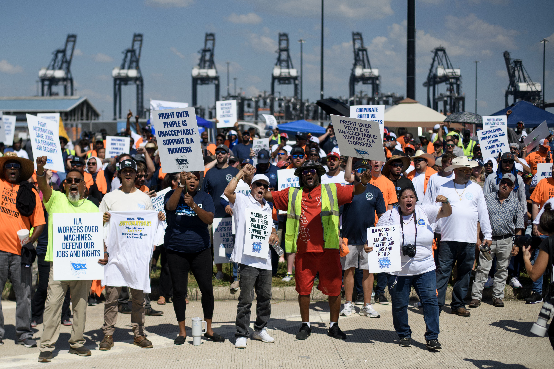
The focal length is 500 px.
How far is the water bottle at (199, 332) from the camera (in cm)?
580.9
